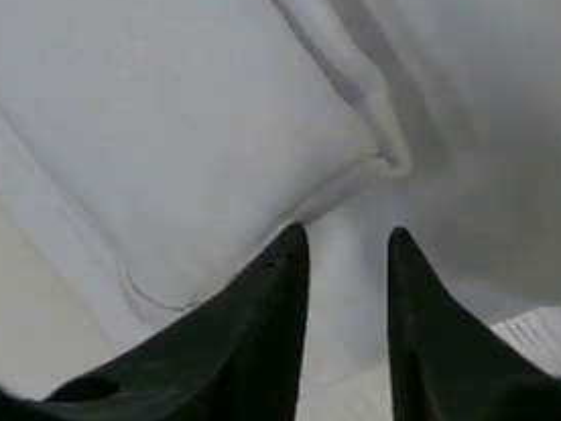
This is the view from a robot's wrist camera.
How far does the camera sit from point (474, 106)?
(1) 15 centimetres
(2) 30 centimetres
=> (1) 15 centimetres
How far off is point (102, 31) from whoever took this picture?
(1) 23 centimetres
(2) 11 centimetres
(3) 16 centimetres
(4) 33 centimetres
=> (3) 16 centimetres
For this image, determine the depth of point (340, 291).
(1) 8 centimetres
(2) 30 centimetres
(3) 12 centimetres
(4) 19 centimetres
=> (4) 19 centimetres
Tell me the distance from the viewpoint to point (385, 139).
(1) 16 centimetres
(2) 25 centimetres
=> (1) 16 centimetres
